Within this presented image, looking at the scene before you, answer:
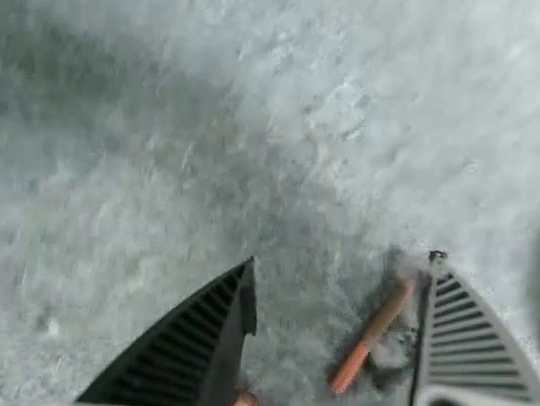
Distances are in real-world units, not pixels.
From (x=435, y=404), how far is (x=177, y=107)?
7.02 inches

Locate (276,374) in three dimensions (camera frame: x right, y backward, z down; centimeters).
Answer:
(0.3, -21.3, 8.0)

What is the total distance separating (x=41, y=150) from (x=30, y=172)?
0.035 ft

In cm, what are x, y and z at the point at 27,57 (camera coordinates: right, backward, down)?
(-10.5, -20.2, -6.3)

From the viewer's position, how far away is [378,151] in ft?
0.80

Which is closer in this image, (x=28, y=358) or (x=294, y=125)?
(x=28, y=358)

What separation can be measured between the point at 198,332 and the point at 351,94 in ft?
0.58

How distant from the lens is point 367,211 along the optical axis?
0.24 meters

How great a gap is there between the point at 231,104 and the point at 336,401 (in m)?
0.15

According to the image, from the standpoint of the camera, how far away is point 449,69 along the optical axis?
0.27 m

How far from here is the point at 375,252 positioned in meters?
0.23

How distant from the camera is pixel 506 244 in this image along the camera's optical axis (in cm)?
25.9

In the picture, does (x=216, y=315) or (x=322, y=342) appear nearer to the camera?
(x=216, y=315)

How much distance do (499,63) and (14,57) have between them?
262 millimetres

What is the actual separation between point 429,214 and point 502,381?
0.18m

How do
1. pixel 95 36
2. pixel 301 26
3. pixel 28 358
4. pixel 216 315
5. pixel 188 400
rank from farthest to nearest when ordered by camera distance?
pixel 301 26
pixel 95 36
pixel 28 358
pixel 216 315
pixel 188 400

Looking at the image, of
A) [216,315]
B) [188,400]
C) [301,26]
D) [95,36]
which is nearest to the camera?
[188,400]

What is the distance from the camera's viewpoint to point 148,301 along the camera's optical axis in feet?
0.66

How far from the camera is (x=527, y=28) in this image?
28.7 centimetres

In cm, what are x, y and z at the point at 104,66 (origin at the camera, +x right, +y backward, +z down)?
(-7.5, -21.0, -6.2)

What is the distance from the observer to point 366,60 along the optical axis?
0.25 metres

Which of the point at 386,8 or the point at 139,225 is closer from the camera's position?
the point at 139,225

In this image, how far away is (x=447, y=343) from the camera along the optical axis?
8.6 cm
